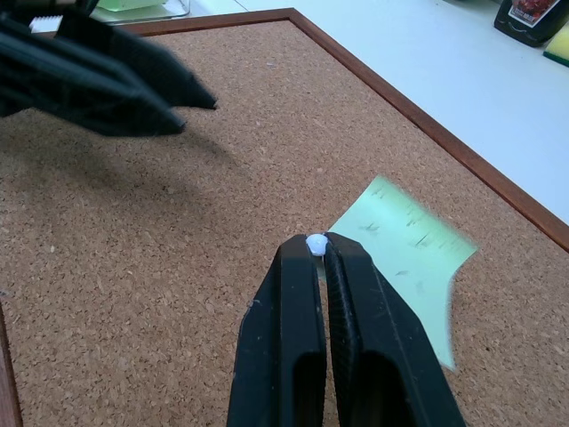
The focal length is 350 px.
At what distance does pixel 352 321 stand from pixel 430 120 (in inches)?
9.13

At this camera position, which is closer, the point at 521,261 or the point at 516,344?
the point at 516,344

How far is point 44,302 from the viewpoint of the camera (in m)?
0.135

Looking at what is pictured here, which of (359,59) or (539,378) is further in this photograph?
(359,59)

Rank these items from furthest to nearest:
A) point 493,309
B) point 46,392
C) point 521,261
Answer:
point 521,261, point 493,309, point 46,392

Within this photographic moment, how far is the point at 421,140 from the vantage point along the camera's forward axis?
0.242m

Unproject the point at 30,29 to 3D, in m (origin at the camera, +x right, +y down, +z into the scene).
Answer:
(-0.094, -0.070, 0.131)

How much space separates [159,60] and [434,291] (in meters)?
0.180

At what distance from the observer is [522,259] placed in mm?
188

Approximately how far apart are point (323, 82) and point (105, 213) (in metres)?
0.187

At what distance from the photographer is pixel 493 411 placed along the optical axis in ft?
0.445

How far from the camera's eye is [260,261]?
0.532 ft

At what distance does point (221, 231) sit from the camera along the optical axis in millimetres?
169

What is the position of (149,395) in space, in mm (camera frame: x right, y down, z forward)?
(-46, 64, 121)

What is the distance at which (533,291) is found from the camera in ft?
0.577

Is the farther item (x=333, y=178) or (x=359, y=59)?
(x=359, y=59)

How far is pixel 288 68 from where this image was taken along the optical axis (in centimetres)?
27.3

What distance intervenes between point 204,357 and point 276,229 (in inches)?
2.72

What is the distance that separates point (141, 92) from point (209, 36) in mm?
176

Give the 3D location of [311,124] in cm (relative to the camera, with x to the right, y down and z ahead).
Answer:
(2.1, -6.0, 23.3)

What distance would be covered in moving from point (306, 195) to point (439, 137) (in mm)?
120

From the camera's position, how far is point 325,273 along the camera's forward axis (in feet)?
0.290

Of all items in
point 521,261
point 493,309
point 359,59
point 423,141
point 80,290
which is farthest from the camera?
point 359,59
